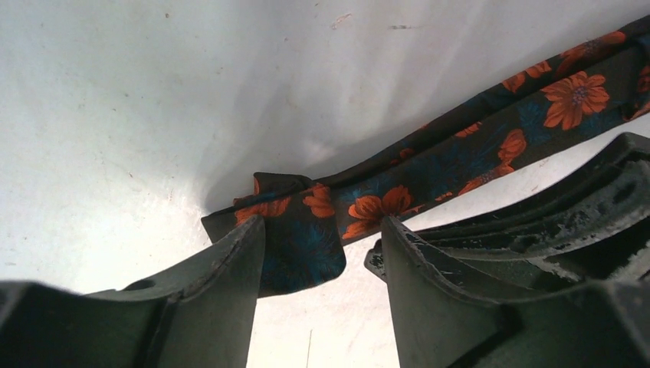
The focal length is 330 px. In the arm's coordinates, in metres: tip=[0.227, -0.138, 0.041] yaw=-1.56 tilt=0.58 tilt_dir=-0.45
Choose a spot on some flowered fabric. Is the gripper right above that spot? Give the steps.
Flowered fabric: at (579, 93)
Spot straight below the gripper: (318, 217)
Error right in the image ~ 0.161 m
Error up in the image ~ 0.051 m
Image right, in the arm's axes = (cos(yaw), sin(yaw)) = (cos(-1.56), sin(-1.56)) = (0.011, -1.000)
Image up, in the arm's axes = (-sin(yaw), cos(yaw)) = (1.000, 0.011)
Move = error right * image right + error up * image up = 0.161 * (0.011, -1.000) + 0.051 * (1.000, 0.011) = (0.053, -0.160) m
Goal = tip + move = (0.227, -0.138) + (0.053, -0.160) = (0.280, -0.298) m
Distance to move = sqrt(0.053**2 + (-0.160)**2) = 0.169 m
Lined up (within 0.02 m)? 0.169 >= 0.02, so no
